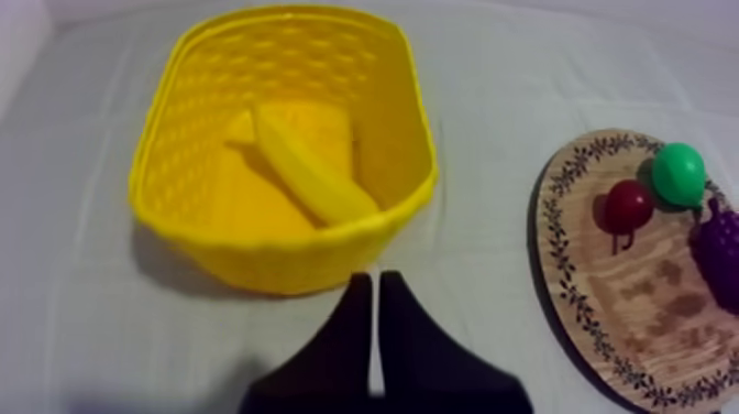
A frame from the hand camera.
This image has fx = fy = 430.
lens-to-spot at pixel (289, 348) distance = 30.6 cm.
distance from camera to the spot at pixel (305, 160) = 34.4 cm.
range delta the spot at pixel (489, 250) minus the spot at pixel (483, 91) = -11.7 cm.
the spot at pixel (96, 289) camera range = 31.7 cm.
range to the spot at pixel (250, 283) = 28.8 cm.
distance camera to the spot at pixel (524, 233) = 37.7 cm.
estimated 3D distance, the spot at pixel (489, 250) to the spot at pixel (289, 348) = 19.0 cm.
